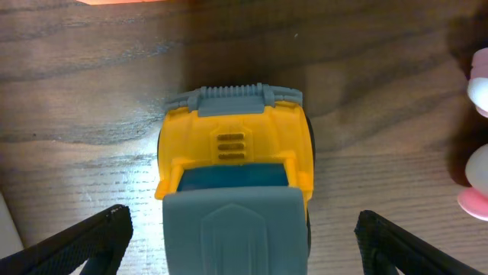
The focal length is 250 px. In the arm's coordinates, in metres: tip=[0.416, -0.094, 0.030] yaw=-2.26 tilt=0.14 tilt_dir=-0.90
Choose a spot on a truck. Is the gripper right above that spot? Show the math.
Truck: pixel (234, 153)
Where the gripper would land: (239, 178)
Gap right in the picture: about -0.003 m
Gap up in the picture: about 0.033 m
Picture right, in the arm's axes = (cos(yaw), sin(yaw)) = (cos(-2.26), sin(-2.26)) = (-0.636, -0.772)
Picture up, in the arm's axes = (-sin(yaw), cos(yaw)) = (0.772, -0.636)
Move = gap right * picture right + gap up * picture up = -0.003 * (-0.636, -0.772) + 0.033 * (0.772, -0.636) = (0.027, -0.019) m
Target = tip + move = (0.416, -0.094) + (0.027, -0.019) = (0.443, -0.113) m
Distance to move = sqrt(0.027^2 + (-0.019)^2) = 0.033 m
Lined up (within 0.02 m)? 0.033 >= 0.02, so no
